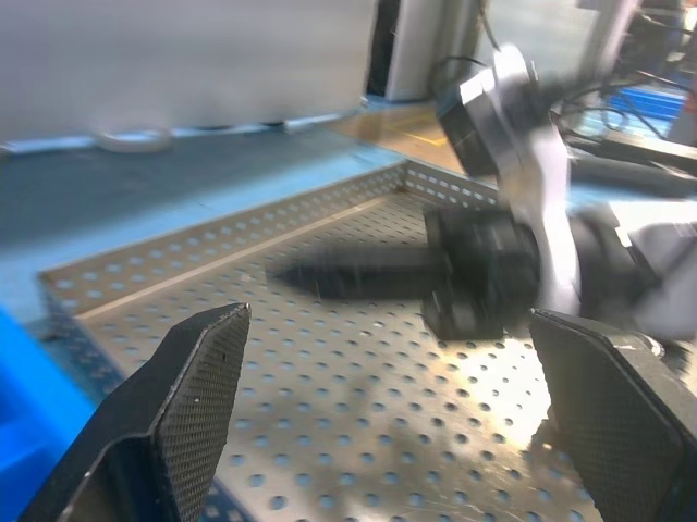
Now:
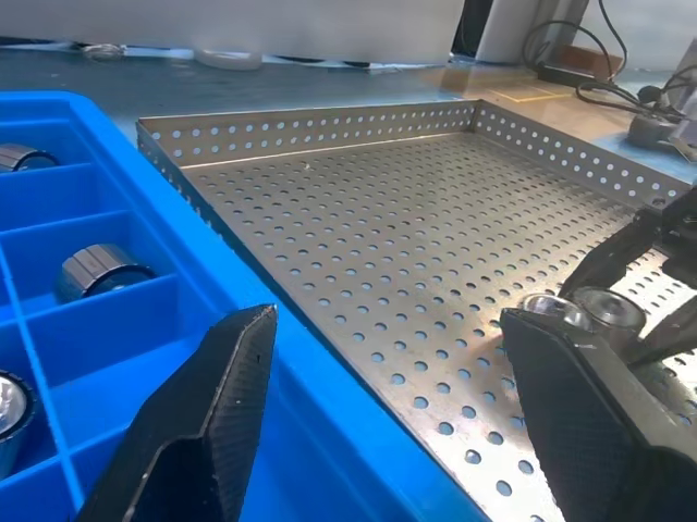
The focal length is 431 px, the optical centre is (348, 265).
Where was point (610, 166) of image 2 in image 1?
hidden
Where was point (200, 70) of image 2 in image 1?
[104, 159]
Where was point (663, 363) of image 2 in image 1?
hidden
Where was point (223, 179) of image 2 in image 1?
[155, 316]
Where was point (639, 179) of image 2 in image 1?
hidden
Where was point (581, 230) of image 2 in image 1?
hidden
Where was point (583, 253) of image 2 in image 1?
hidden
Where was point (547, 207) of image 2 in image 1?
hidden
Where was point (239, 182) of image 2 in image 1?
[173, 315]
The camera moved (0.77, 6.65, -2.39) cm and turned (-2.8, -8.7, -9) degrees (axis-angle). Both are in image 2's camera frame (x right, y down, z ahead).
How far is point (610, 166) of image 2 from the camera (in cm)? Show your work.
Same point in image 1: hidden, so can't triangulate
Estimated depth ≈ 41.2 cm
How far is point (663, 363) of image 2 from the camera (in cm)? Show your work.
Same point in image 1: hidden, so can't triangulate
Estimated depth ≈ 24.8 cm
